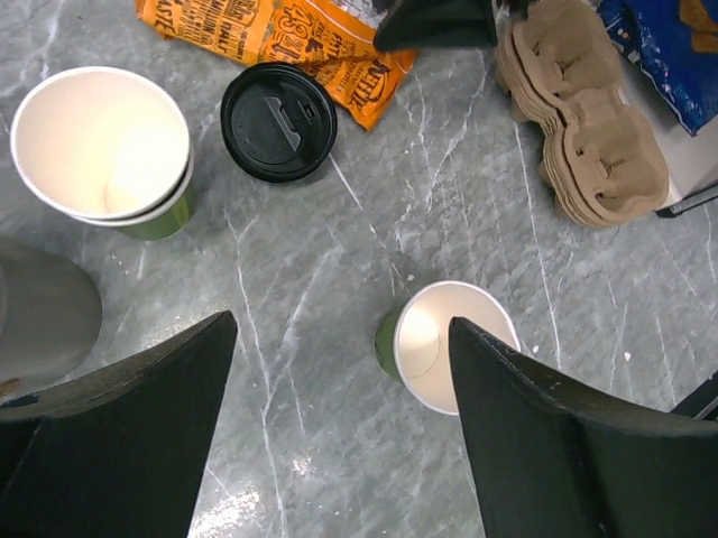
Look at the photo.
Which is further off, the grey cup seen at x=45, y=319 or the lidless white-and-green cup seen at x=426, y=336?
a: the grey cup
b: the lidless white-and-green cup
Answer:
b
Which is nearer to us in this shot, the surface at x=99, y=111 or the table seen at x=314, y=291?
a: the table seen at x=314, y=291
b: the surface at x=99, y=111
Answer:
b
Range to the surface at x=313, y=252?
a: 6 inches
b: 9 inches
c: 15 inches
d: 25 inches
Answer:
c
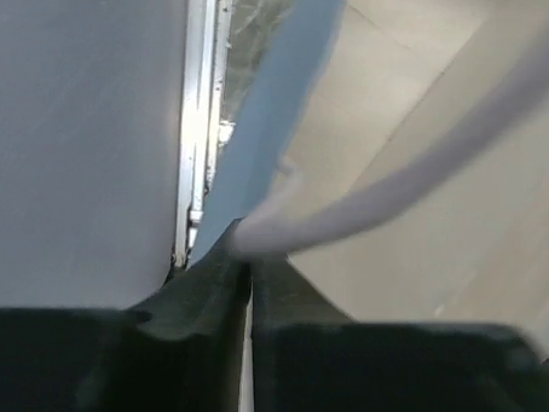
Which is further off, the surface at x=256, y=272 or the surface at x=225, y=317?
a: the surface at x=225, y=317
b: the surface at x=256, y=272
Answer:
b
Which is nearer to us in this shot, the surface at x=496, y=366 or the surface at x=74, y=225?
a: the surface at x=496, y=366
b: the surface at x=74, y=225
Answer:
a
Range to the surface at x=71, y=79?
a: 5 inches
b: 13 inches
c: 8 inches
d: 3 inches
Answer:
c
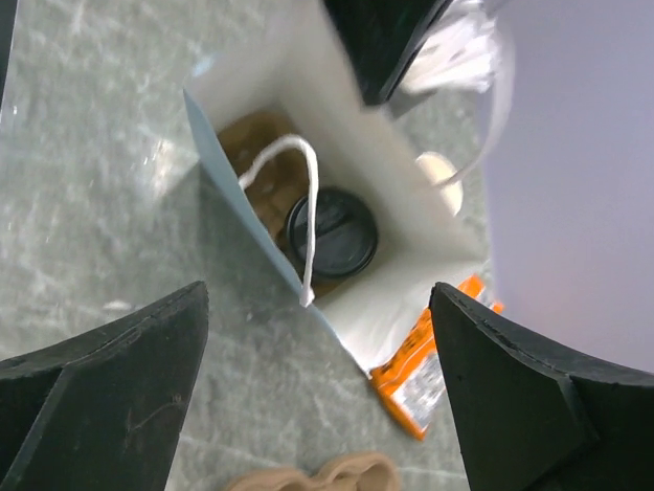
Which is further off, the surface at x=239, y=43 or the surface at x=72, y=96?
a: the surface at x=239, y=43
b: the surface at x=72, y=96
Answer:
a
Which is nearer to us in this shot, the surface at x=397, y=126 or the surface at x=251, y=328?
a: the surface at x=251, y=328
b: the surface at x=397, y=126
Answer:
a
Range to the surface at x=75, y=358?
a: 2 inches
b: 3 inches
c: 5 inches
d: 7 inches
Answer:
b
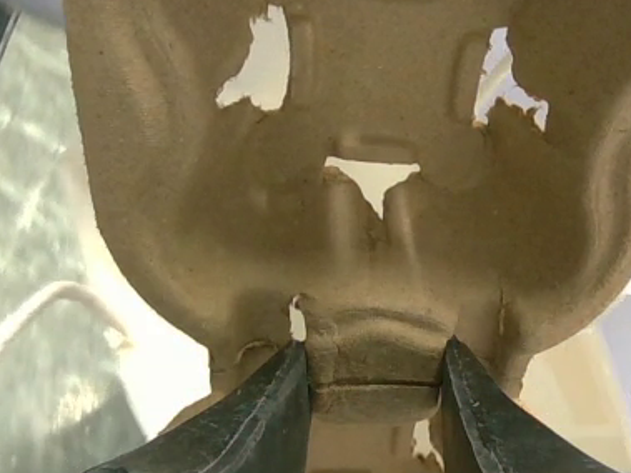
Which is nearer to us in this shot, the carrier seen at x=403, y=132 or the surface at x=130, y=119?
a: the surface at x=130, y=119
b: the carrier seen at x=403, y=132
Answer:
a
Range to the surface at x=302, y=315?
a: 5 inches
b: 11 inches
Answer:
a
